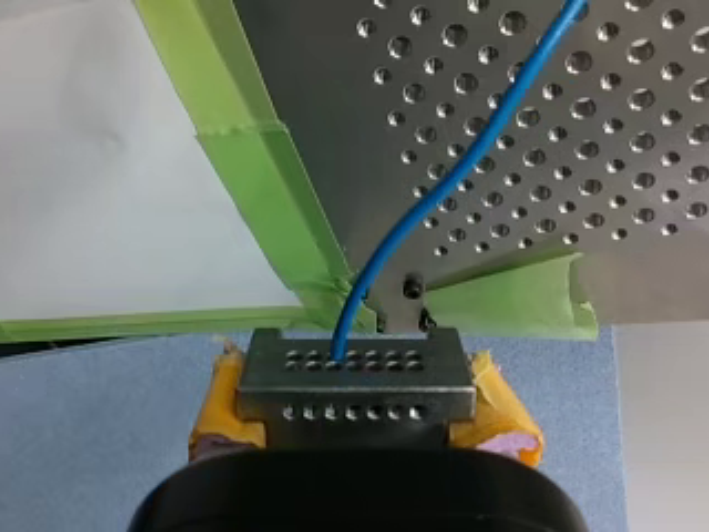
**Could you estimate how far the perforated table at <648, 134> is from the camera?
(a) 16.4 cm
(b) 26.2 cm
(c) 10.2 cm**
b

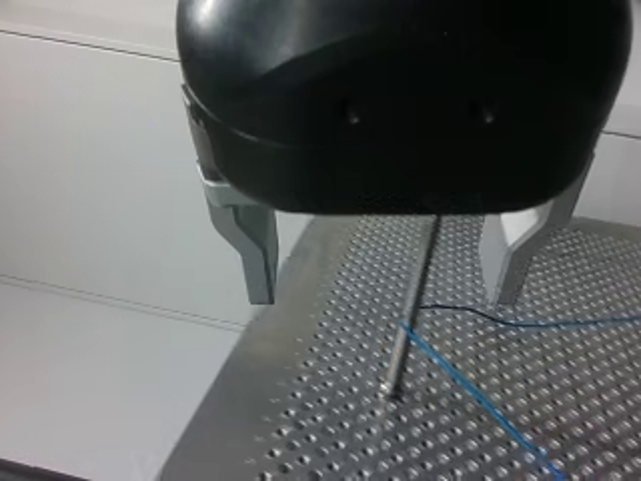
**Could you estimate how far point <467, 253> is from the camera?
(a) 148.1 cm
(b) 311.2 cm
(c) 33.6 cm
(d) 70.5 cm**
d

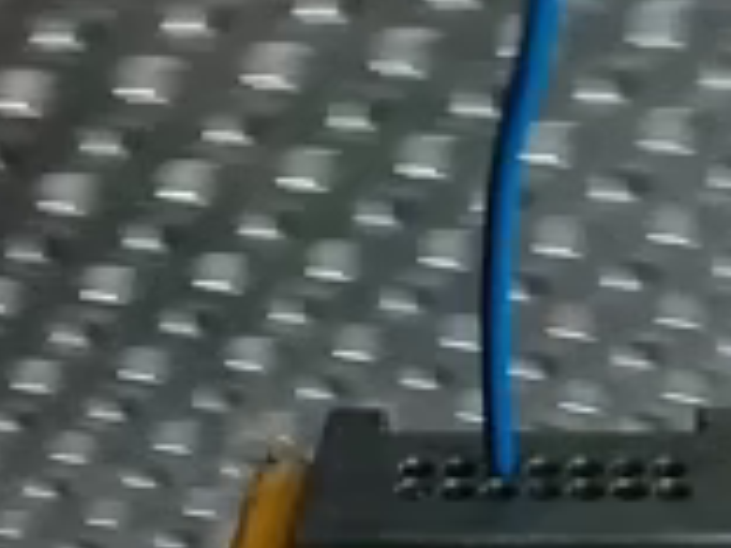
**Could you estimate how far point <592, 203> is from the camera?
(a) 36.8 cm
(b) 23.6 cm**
b

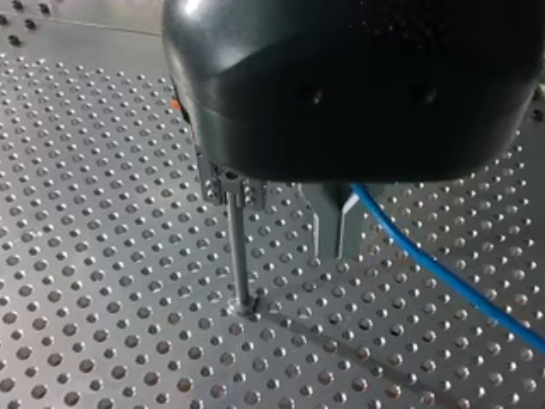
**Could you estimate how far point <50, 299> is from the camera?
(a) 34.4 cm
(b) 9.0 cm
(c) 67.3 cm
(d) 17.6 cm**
a

